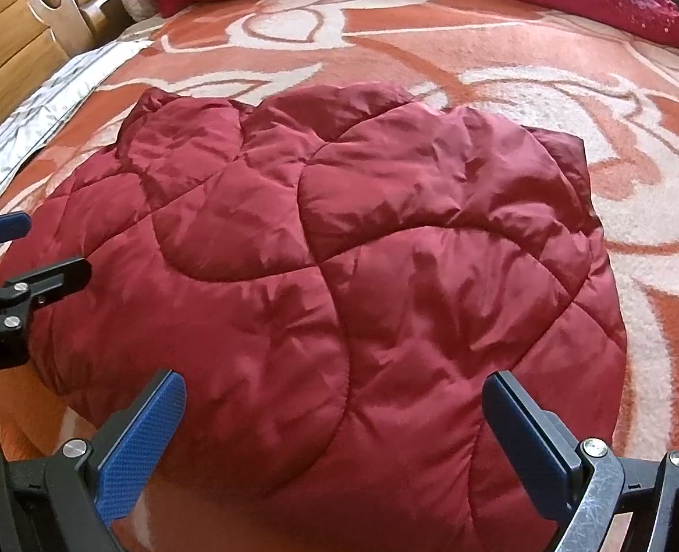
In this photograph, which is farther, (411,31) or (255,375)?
(411,31)

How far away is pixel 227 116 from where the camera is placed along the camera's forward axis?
0.895 ft

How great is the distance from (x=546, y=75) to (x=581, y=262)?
396 millimetres

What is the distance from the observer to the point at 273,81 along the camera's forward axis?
45.2cm

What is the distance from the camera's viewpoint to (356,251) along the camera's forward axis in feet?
0.55

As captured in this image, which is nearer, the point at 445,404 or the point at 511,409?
the point at 511,409

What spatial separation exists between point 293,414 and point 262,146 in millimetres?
169

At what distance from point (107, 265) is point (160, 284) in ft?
0.16

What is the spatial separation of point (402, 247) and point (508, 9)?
767 mm

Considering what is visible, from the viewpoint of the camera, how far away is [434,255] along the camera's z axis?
0.536 ft

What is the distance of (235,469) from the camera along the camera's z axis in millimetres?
135

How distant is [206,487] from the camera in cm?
14.6

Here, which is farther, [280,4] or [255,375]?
[280,4]

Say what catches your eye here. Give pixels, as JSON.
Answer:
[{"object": "glossy wooden headboard", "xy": [4, 21]}]

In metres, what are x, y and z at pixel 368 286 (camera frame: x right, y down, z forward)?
(0.013, 0.005, 0.159)

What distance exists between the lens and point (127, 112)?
19.10 inches

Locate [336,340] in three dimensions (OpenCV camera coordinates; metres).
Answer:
(-0.001, 0.027, 0.150)

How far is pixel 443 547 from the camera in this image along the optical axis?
0.369 ft
